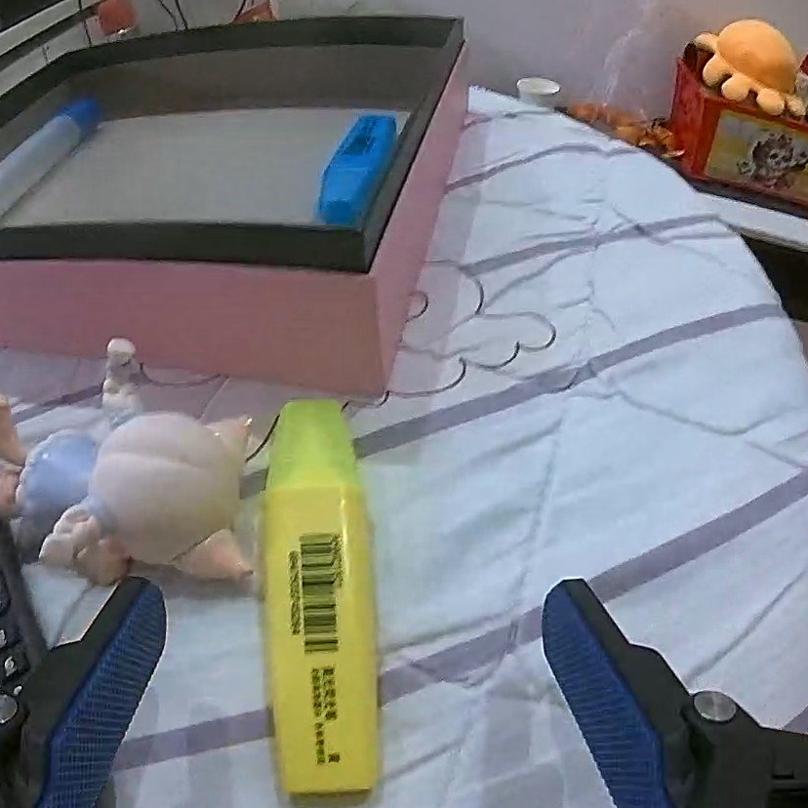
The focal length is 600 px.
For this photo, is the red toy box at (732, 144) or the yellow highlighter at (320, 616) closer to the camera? Looks like the yellow highlighter.
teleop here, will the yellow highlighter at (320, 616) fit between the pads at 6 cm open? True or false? True.
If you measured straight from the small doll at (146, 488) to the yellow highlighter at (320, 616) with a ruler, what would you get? The distance is about 5.0 cm.
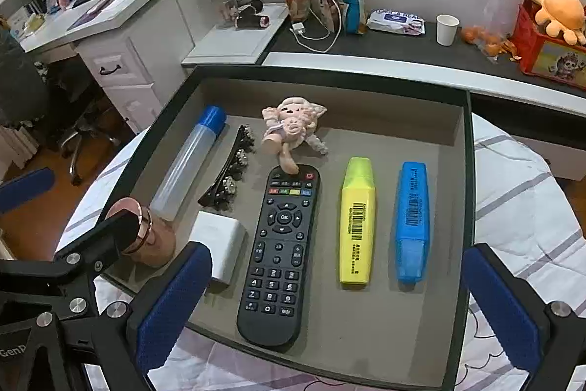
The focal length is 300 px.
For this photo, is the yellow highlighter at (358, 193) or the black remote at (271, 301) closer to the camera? Looks like the black remote.
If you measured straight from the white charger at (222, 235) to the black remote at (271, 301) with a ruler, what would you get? The distance is about 6.3 cm.
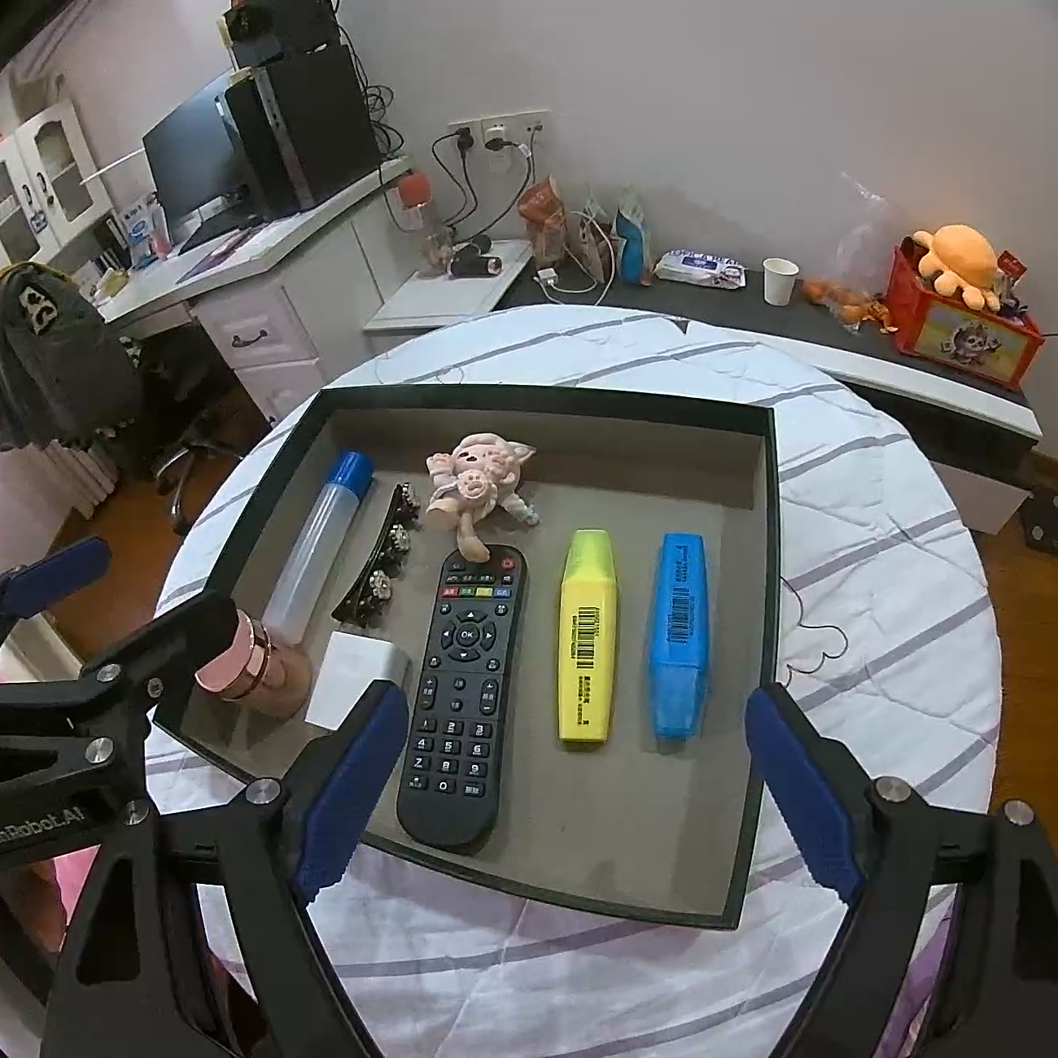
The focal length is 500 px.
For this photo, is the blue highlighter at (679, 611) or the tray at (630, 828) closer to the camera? Looks like the tray.
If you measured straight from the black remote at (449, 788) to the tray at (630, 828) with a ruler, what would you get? The distance is about 7.9 cm.
